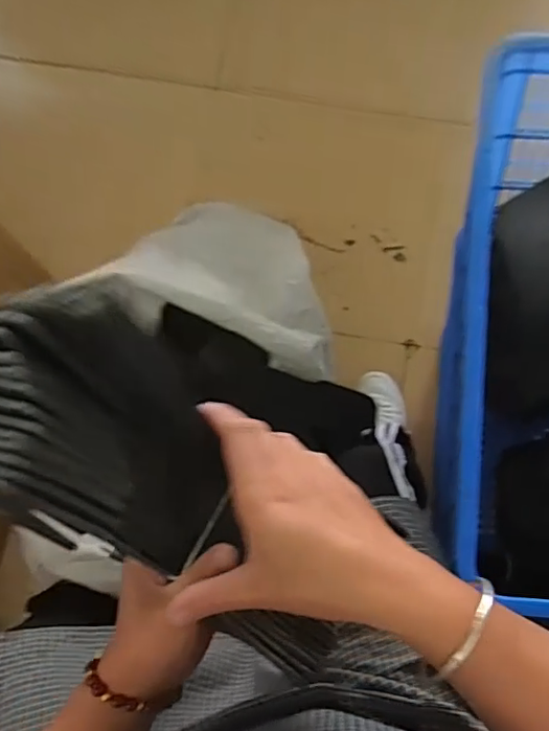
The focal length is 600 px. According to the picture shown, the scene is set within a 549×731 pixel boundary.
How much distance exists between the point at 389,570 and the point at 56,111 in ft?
5.71

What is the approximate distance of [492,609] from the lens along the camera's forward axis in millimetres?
275

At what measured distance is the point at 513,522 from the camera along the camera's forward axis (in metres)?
0.70

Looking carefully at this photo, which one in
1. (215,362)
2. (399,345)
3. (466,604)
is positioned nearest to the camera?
(466,604)

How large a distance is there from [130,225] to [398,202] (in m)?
0.76

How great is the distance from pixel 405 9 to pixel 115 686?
1946 mm

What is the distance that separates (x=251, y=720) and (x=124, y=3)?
6.138ft

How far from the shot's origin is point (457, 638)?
0.27 metres

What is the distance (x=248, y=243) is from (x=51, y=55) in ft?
3.74

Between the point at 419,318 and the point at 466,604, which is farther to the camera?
the point at 419,318

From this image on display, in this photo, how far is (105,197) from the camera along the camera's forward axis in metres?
1.89

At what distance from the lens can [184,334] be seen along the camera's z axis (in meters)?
1.10

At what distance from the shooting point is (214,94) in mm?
1908

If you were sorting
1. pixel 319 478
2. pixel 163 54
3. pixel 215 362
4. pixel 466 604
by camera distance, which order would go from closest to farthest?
pixel 466 604
pixel 319 478
pixel 215 362
pixel 163 54

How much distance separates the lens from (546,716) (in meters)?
0.27

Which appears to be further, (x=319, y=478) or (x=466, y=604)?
(x=319, y=478)

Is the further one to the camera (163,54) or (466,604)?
(163,54)

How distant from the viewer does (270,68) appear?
6.331 ft

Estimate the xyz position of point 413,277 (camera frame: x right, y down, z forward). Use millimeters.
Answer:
(293, -160, 1290)

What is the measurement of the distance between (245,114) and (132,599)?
176.5 centimetres

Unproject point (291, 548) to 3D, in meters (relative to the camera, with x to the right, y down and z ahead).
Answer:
(0.008, 0.091, 0.287)

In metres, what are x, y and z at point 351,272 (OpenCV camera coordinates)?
(0.170, -0.167, 1.314)

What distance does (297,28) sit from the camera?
6.332 feet
